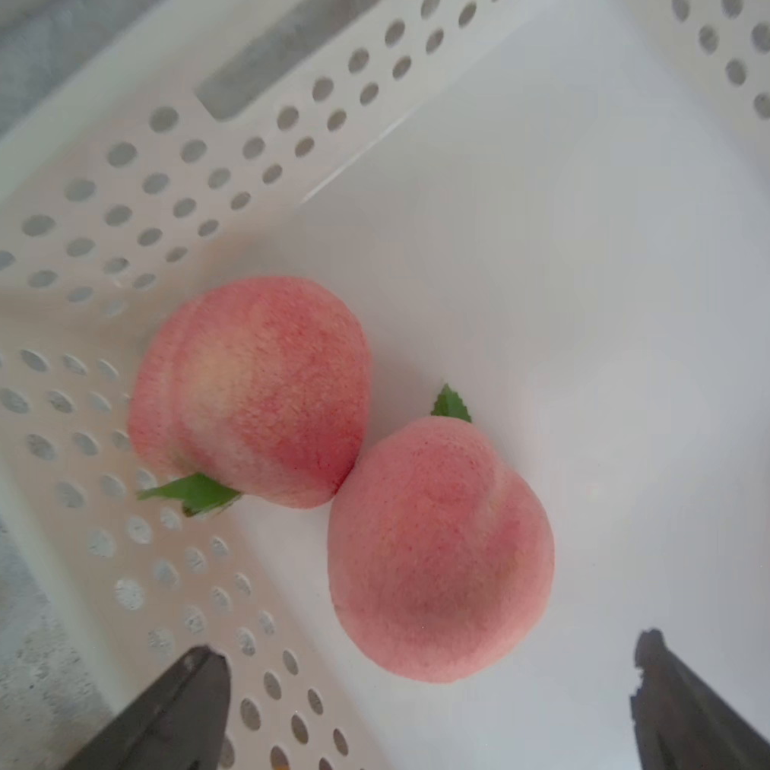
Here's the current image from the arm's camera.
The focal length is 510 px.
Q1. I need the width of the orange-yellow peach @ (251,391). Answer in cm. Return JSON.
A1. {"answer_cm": 6.2}

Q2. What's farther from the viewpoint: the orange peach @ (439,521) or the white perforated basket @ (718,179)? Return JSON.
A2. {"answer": "white perforated basket"}

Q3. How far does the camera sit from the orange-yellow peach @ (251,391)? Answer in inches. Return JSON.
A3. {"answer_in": 5.0}

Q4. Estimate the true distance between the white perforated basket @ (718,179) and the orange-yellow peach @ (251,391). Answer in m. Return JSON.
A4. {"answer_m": 0.172}

